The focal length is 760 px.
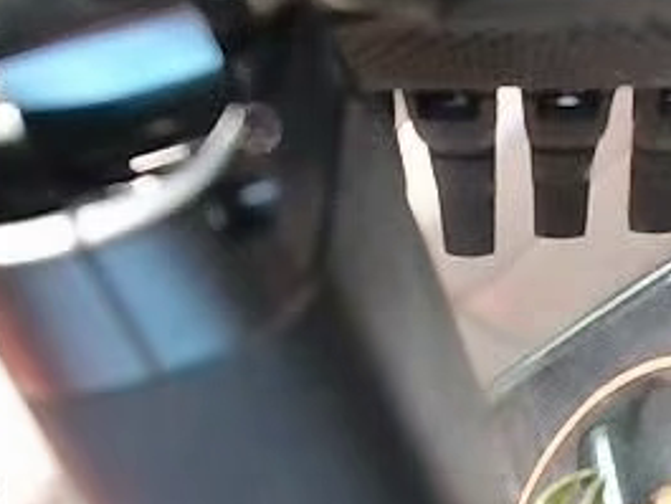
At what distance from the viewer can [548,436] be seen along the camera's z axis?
1.188 ft

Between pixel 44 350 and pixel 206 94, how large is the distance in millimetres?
21

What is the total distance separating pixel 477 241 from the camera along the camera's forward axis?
0.475ft

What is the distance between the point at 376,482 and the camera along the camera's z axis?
0.206ft

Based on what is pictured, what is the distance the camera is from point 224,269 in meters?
0.056

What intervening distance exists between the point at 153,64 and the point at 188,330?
0.78 inches

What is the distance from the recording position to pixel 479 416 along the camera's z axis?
0.084 m

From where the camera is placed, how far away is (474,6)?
0.198ft

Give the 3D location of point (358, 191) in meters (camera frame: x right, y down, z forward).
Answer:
(0.002, -0.005, 0.063)

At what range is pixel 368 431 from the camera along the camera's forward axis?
0.203ft

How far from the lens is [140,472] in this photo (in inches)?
2.34

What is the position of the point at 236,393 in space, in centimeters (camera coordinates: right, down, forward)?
(-0.7, 1.0, 5.7)

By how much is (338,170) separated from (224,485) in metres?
0.025

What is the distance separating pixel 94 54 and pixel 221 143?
1.2 cm

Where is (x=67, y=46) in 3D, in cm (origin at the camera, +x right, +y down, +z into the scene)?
(-1.9, -1.5, 6.1)

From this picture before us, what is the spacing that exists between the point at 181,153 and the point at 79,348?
0.016 m

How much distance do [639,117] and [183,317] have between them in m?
0.092

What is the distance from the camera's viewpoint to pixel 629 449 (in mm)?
316
